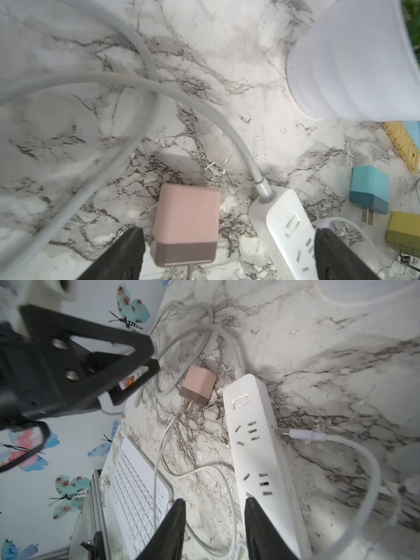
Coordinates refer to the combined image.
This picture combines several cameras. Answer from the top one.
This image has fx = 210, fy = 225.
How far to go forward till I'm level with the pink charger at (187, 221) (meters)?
0.034 meters

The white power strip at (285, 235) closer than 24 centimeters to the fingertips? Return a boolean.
true

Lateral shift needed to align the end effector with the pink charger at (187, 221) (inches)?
1.1 inches to the left

